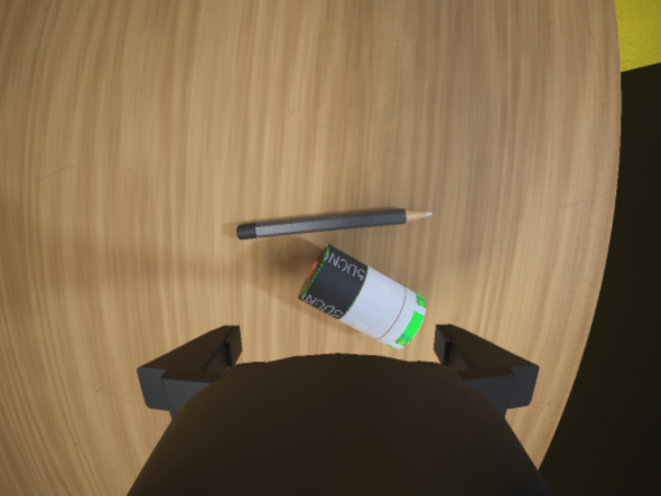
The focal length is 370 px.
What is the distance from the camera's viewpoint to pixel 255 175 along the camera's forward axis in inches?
7.82

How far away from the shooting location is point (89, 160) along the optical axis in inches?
7.57

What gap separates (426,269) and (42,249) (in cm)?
25.5

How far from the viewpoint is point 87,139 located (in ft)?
0.622

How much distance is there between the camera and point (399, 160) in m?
0.199

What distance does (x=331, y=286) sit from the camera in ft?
0.585

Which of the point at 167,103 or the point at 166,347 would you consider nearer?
the point at 167,103

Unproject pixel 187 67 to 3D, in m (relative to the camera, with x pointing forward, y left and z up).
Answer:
(0.184, 0.082, 0.103)

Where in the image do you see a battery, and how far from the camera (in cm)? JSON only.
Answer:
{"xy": [363, 298], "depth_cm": 18.1}

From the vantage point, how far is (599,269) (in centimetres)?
21.7

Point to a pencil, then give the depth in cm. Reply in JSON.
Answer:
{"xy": [327, 223], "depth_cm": 19.7}

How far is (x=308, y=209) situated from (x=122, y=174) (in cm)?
11.5

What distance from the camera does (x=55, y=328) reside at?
21.4 cm

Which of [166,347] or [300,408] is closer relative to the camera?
[300,408]

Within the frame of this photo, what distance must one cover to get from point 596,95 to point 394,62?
14.4 cm

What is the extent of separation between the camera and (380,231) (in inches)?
8.15

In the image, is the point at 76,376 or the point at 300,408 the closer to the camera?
the point at 300,408

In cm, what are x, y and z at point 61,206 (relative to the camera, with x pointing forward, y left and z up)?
(19.7, 17.6, 2.7)

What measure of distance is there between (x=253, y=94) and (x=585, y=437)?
78.3 cm
